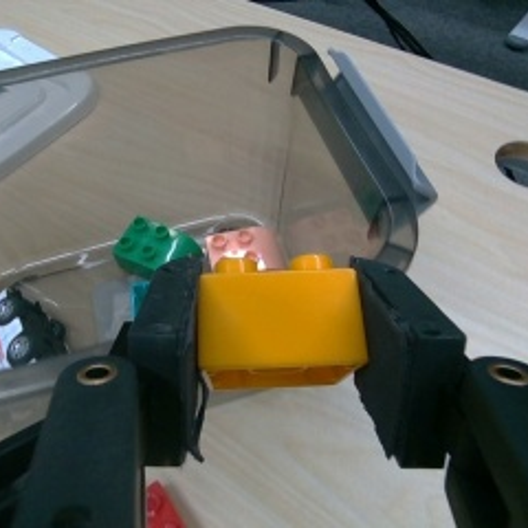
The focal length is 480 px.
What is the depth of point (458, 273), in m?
0.307
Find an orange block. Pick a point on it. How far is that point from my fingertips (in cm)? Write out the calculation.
Where the fingertips would meet: at (271, 300), depth ~ 11.2 cm
Orange block: at (282, 320), depth ~ 9.3 cm
Ahead = object depth - fingertip depth = 9.3 - 11.2 = -1.9 cm
Right of the fingertips ~ 0.1 cm
Down from the fingertips ~ 0.2 cm
Distance = sqrt(ahead**2 + right**2 + down**2) = sqrt((-1.9)**2 + 0.1**2 + 0.2**2) = 1.9 cm
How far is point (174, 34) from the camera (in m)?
0.462
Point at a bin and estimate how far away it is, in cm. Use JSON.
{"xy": [342, 100], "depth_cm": 21.0}
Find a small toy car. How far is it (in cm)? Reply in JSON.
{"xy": [12, 324], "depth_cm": 24.8}
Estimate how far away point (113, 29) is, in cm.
46.9
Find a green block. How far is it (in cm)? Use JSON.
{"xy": [148, 243], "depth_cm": 30.1}
